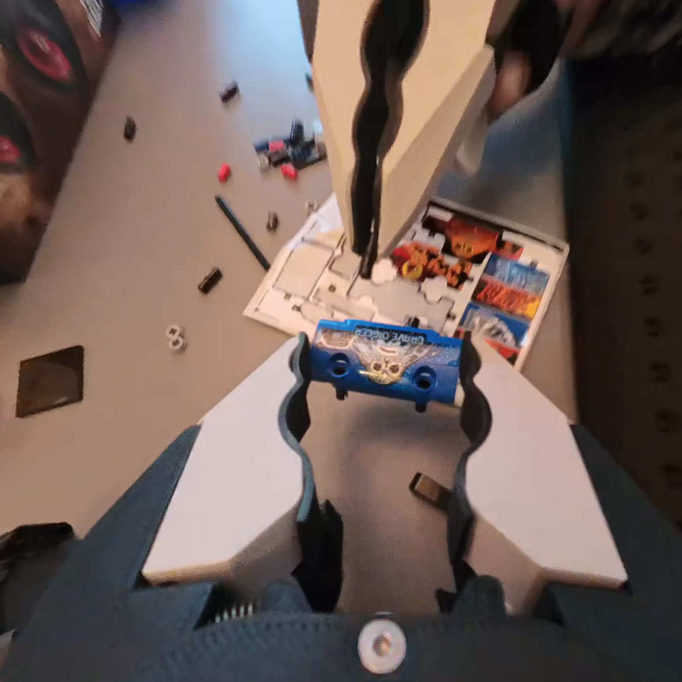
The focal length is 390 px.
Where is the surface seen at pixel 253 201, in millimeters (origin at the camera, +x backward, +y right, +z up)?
(-256, -50, 84)

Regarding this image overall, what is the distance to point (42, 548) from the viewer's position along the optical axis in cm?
14.4

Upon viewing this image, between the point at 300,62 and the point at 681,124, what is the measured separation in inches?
9.97

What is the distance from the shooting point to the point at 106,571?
6.3 cm

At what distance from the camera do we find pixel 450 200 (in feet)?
0.753

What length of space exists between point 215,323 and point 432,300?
0.383ft

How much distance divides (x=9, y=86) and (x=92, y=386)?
19.3 cm

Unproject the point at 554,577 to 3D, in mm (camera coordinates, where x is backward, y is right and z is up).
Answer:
(-54, 34, -37)

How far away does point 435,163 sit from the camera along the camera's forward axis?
12.7cm

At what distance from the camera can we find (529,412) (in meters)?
0.089

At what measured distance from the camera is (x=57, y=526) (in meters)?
0.151

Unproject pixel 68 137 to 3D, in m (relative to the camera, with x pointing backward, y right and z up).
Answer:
(-0.307, -0.183, 0.137)

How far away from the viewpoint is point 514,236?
0.207 meters

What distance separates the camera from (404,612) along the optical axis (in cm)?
14.0

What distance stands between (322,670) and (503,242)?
208 millimetres

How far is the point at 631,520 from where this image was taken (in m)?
0.060

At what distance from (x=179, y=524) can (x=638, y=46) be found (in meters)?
0.333
